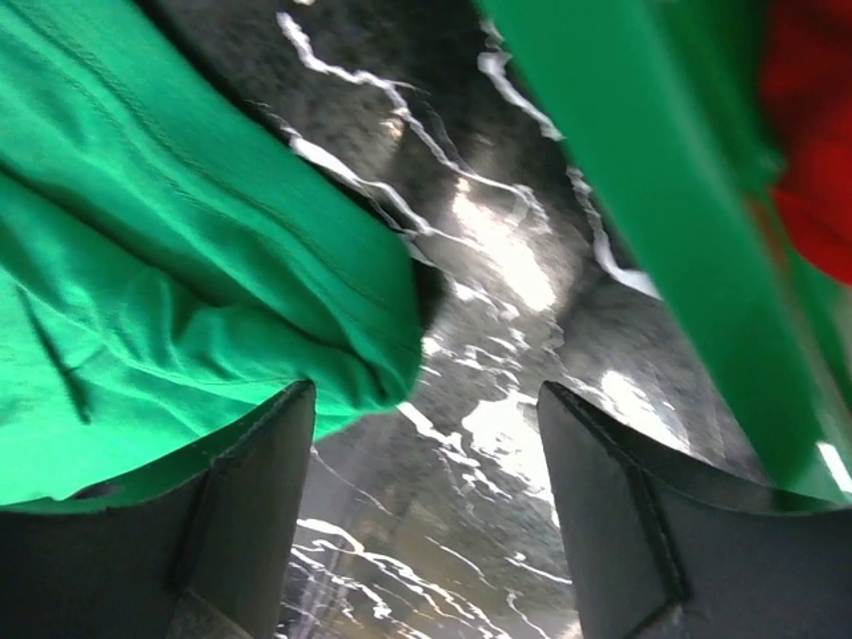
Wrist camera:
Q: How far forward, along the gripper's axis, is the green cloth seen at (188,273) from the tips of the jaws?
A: 1.3 in.
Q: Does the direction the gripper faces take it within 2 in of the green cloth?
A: No.
